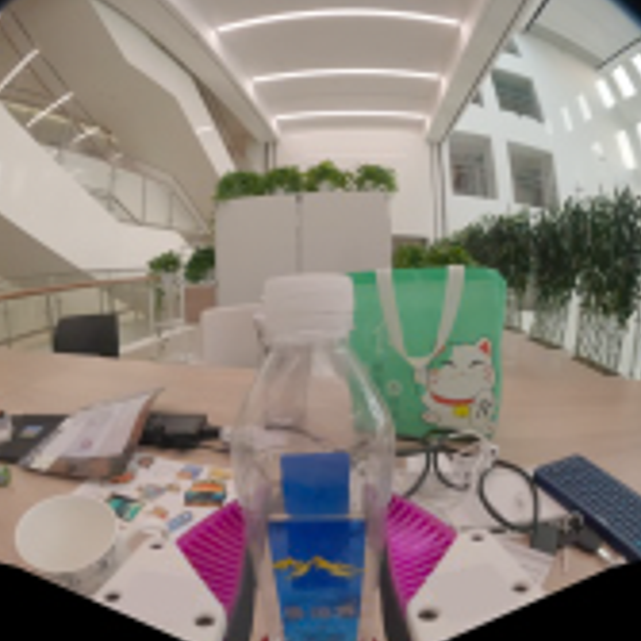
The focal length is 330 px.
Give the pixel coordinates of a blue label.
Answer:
(316, 497)

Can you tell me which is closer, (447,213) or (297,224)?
(297,224)

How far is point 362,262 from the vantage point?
2.777 m

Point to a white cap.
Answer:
(308, 308)

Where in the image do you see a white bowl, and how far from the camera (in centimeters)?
(67, 535), 13.7 centimeters

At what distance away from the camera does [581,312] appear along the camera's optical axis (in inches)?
95.21

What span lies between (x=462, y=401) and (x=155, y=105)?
5153mm

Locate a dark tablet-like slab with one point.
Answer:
(9, 439)

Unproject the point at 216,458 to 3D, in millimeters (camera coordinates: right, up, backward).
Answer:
(-144, -188, -421)

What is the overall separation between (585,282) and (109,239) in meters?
5.309

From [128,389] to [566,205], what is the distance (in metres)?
3.502

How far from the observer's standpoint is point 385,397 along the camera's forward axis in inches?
19.22

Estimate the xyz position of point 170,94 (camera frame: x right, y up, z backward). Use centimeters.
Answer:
(-198.7, 317.7, -340.1)

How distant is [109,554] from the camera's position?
12.6cm

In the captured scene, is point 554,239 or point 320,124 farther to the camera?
point 320,124

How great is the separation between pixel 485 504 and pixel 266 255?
2.769m

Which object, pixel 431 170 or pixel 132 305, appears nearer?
pixel 132 305

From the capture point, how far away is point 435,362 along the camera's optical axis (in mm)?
456

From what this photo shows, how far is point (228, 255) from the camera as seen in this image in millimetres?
2890

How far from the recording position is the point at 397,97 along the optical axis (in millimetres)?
5992

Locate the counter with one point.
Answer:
(616,424)

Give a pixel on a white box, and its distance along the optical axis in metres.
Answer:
(239, 332), 0.981 metres

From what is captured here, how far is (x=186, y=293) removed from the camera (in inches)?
118.68
